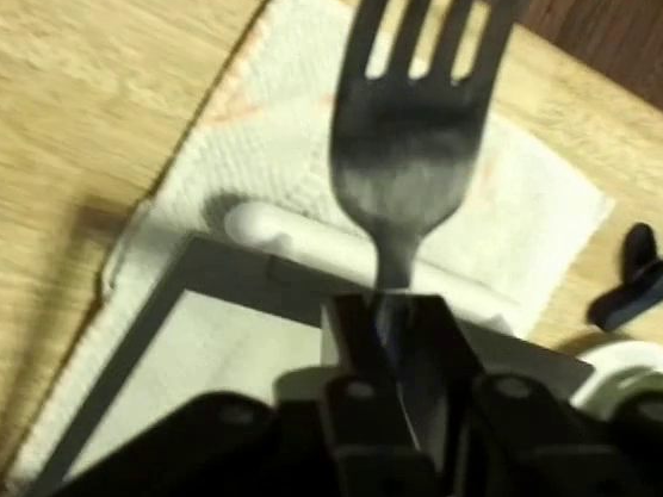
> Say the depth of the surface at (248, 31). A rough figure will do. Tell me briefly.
The surface at (248, 31) is at a depth of 38 cm.
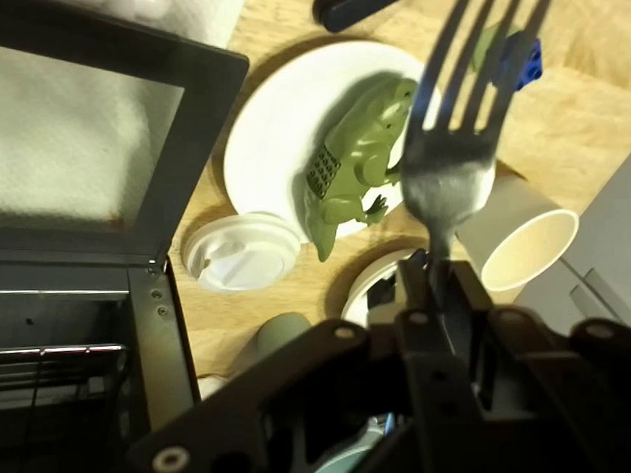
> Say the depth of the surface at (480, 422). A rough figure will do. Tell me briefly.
The surface at (480, 422) is at a depth of 8 cm.
